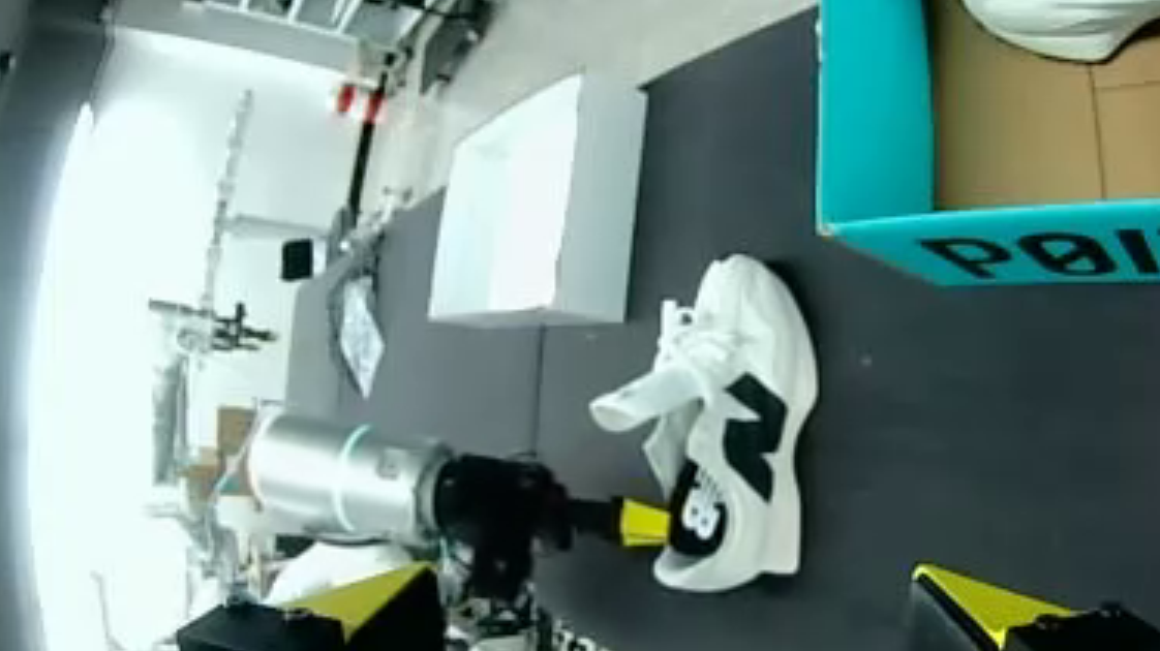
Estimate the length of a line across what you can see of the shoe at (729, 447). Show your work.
Real size ~ 24.7 cm
Opposite edges: (673, 305), (778, 570)
Size in the image = sqrt((778 - 673)**2 + (570 - 305)**2) = 285 px
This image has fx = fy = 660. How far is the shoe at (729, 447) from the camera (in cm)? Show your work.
Depth = focal length * real size / size in the image = 660 * 24.7 / 285 = 57.2 cm
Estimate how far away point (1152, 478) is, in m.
0.340
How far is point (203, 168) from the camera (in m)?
3.623
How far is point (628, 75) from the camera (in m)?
2.200
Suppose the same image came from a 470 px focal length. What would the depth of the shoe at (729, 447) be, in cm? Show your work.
Depth = focal length * real size / size in the image = 470 * 24.7 / 285 = 40.7 cm
